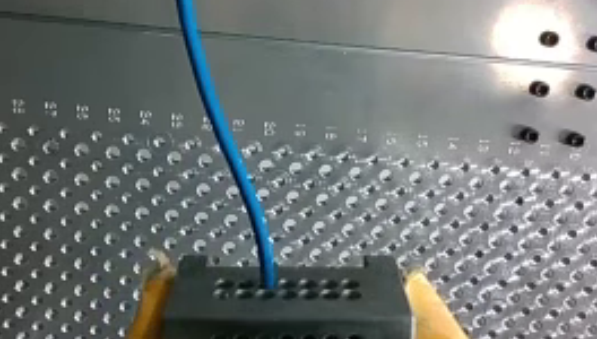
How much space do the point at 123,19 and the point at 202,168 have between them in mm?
104

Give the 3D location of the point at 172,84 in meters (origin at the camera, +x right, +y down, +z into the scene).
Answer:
(-0.079, -0.053, 0.430)

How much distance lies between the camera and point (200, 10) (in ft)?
1.374

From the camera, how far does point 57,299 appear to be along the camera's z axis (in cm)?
46.5

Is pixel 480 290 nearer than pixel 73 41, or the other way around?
pixel 73 41

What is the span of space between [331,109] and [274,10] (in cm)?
7.1

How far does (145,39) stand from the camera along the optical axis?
0.422 metres

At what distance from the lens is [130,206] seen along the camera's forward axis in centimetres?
45.0

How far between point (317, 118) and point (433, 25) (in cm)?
9.0

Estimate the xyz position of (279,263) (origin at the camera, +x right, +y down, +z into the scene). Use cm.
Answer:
(-1.3, 6.5, 46.5)

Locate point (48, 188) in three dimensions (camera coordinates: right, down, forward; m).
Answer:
(-0.165, 0.013, 0.444)

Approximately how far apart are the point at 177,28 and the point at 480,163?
21.3cm

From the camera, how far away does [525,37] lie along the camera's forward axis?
431 millimetres

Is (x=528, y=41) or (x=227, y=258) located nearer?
(x=528, y=41)

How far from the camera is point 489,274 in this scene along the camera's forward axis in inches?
18.64

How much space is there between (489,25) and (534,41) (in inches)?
1.20

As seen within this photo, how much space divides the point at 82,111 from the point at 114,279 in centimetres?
11.7

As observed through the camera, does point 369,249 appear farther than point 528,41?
Yes

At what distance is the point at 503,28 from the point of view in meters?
0.429

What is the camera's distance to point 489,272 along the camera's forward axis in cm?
47.4

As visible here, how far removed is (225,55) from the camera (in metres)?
0.427
